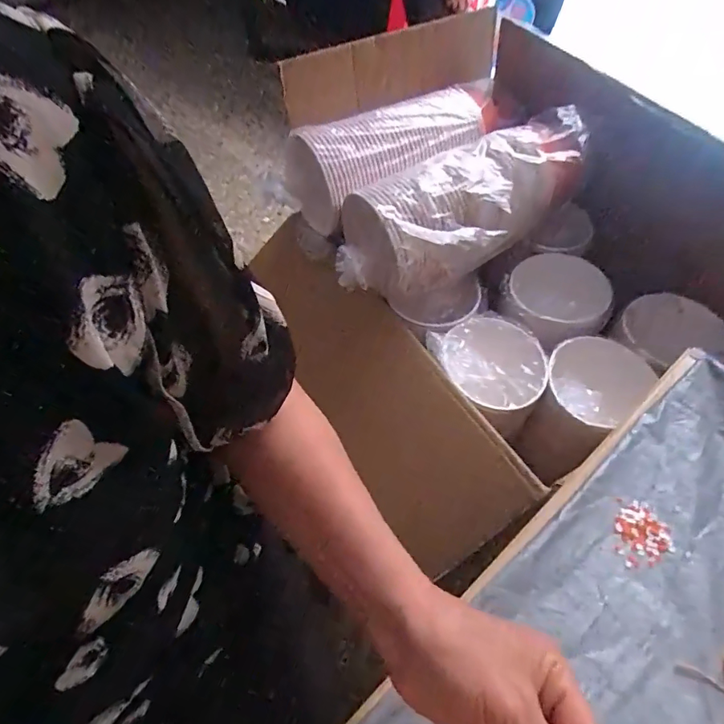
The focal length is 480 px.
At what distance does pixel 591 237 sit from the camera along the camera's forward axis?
2.943 ft

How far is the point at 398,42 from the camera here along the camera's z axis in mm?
839

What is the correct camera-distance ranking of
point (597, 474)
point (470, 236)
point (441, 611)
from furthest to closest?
point (470, 236) > point (597, 474) > point (441, 611)

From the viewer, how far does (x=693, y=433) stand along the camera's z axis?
1.438 ft

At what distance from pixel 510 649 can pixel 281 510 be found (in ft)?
0.55

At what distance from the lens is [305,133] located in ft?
2.44

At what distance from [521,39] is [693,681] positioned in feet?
3.14

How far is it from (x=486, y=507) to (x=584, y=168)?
0.57 metres

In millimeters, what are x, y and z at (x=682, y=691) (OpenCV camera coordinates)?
(227, 233, 337)

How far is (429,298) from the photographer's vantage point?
0.77 m

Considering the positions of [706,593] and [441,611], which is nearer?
[441,611]

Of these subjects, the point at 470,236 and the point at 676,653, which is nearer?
the point at 676,653

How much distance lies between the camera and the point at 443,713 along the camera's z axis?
0.28m

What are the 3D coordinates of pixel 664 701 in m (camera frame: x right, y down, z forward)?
(0.212, 0.238, 0.335)

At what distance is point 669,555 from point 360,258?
0.50 meters

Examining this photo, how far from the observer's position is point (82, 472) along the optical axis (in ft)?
0.72

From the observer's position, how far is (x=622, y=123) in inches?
31.56

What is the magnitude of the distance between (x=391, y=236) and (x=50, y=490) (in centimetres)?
54.5

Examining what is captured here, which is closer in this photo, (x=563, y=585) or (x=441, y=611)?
(x=441, y=611)

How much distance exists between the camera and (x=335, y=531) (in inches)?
12.46

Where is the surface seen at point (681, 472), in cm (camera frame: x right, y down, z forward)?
(28.2, 9.7, 42.1)

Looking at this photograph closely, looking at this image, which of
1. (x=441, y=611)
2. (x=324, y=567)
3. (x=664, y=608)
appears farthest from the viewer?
(x=664, y=608)

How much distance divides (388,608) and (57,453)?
19.9cm
